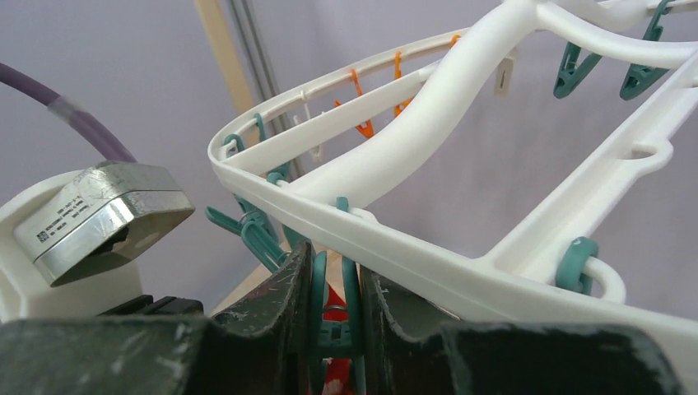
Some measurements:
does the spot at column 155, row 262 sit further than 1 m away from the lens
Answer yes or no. no
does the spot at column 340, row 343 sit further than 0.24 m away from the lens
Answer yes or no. no
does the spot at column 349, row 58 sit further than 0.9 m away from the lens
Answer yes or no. no
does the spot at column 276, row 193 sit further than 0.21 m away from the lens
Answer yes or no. no
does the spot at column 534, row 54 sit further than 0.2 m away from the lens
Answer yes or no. yes
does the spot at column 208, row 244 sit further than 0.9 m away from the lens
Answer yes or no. no
